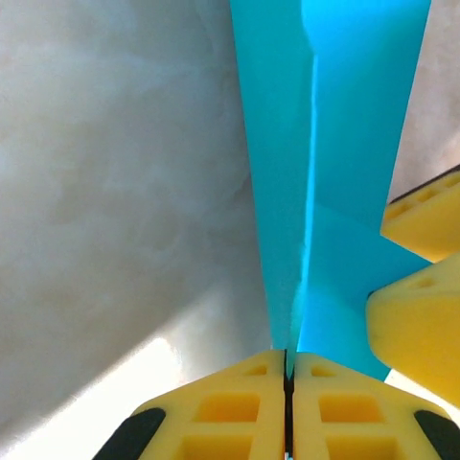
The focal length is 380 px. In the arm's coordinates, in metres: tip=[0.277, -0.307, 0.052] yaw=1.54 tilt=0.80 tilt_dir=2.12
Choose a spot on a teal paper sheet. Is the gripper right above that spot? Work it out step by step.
Teal paper sheet: at (322, 263)
Spot straight below the gripper: (214, 334)
Offset right in the picture: about 0.020 m
Offset up in the picture: about 0.025 m
Picture right, in the arm's axes = (cos(yaw), sin(yaw)) = (cos(1.54), sin(1.54)) = (0.031, 1.000)
Picture up, in the arm's axes = (-sin(yaw), cos(yaw)) = (-1.000, 0.031)
Move = offset right * picture right + offset up * picture up = 0.020 * (0.031, 1.000) + 0.025 * (-1.000, 0.031) = (-0.024, 0.021) m
New position = tip + move = (0.277, -0.307) + (-0.024, 0.021) = (0.253, -0.286) m
Length of the move = sqrt((-0.024)^2 + 0.021^2) = 0.032 m
Lined up (within 0.02 m)? 0.032 >= 0.02, so no
